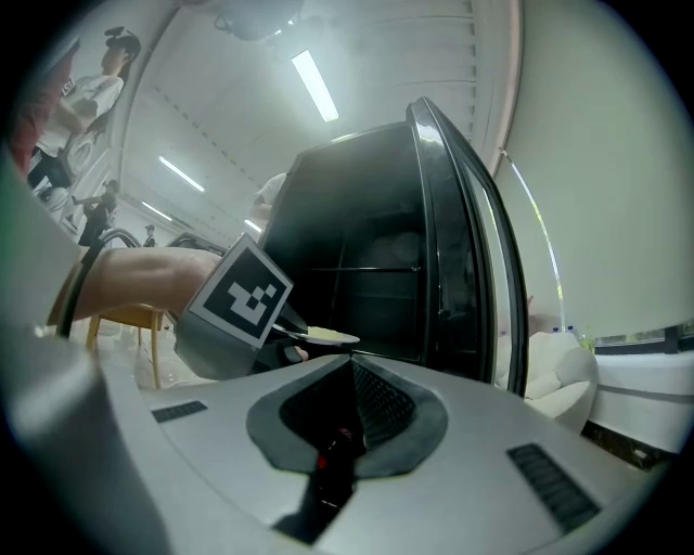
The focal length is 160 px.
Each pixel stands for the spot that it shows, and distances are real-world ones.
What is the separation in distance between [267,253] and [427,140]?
0.365 m

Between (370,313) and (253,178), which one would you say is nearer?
(370,313)

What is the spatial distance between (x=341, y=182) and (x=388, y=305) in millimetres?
410

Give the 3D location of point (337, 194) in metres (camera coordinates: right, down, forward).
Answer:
(-0.047, -0.275, 0.524)

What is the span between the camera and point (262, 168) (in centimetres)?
236.4

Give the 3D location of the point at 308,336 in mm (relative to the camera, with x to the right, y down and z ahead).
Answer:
(-58, 83, 209)

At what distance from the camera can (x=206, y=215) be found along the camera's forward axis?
3739 millimetres

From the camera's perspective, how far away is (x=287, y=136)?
1807 mm

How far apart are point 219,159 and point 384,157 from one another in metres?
3.460

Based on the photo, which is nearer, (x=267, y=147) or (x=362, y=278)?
(x=362, y=278)

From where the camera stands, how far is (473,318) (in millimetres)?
110

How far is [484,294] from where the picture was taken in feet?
0.347

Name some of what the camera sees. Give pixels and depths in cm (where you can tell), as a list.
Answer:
- open fridge door (466,249): 12.7 cm
- plate (326,337)

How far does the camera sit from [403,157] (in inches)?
14.01

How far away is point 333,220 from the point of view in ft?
1.849

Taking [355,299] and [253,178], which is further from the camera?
[253,178]

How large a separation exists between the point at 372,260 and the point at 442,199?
15.21 inches

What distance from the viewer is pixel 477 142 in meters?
1.379
